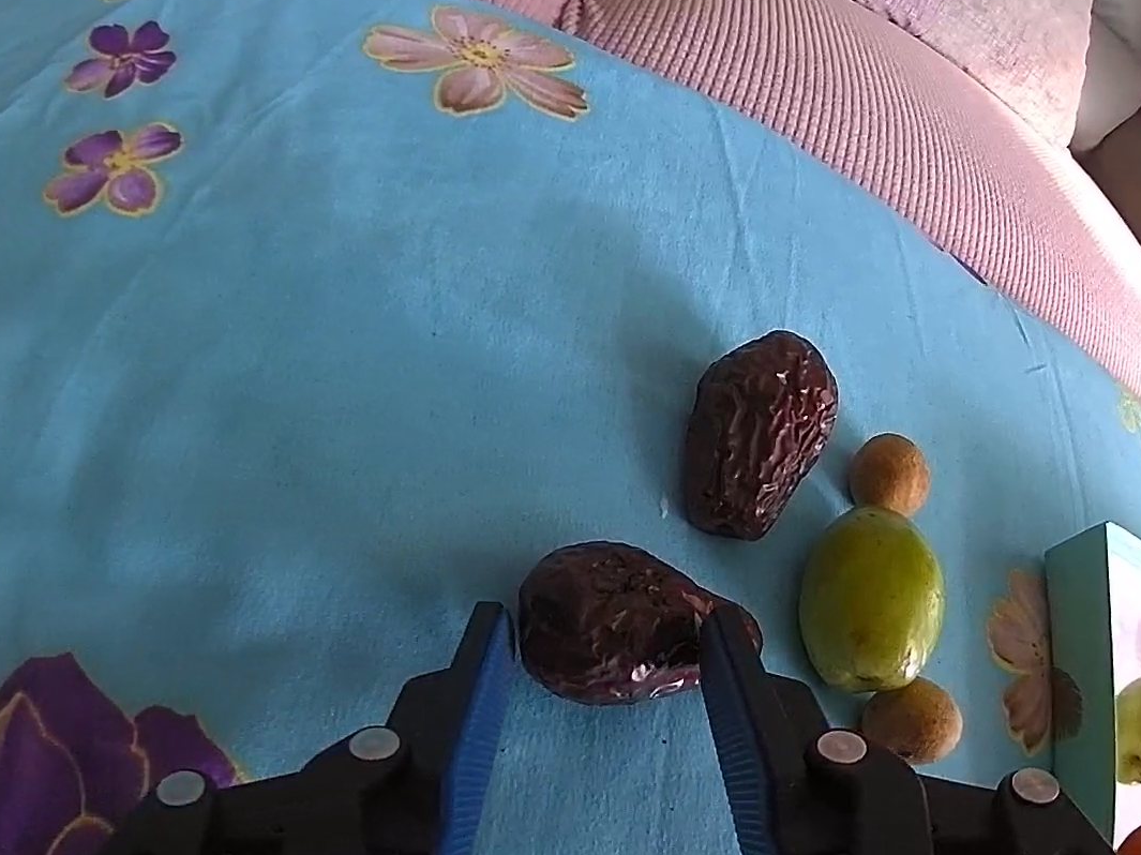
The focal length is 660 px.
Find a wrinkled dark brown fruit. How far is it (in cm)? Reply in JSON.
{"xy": [764, 410], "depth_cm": 15.9}
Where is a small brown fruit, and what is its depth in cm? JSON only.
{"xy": [889, 468], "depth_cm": 18.0}
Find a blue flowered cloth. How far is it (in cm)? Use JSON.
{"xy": [193, 318], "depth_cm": 13.2}
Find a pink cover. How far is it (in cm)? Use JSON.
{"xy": [699, 4], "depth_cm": 35.5}
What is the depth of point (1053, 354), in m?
0.301
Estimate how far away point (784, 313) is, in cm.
21.5
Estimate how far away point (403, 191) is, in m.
0.173
